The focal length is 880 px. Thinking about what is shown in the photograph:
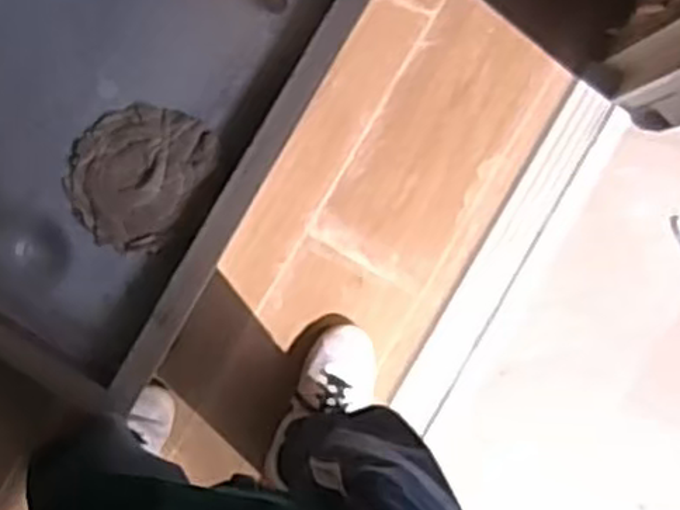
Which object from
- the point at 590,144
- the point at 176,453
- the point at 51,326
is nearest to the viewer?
the point at 51,326

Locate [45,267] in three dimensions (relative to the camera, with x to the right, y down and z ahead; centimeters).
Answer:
(-35.1, 1.8, 100.9)

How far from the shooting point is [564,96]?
1478 mm

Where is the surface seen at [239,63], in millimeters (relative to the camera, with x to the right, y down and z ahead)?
(-121, -229, 1046)

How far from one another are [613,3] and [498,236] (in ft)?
1.440

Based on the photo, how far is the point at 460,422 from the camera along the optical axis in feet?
4.789

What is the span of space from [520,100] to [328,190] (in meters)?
0.327

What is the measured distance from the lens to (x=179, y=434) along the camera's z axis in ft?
4.485

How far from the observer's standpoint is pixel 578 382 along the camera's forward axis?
153.8cm

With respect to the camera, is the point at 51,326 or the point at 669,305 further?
the point at 669,305

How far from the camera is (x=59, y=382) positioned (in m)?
0.982

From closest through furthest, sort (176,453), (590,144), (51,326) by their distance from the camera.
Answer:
1. (51,326)
2. (176,453)
3. (590,144)

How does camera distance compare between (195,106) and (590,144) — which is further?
(590,144)

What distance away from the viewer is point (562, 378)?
5.026 feet

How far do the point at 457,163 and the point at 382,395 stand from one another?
1.250 feet

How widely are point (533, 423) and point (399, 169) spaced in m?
0.449

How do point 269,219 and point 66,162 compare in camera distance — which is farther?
point 269,219

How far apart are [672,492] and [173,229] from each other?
95.3cm

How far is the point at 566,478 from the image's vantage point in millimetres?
1528

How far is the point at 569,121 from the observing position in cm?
147.9

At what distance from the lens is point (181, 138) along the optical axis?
1035 millimetres

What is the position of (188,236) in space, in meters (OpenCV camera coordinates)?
(-0.178, -0.021, 1.025)

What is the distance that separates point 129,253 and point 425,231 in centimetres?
56.7
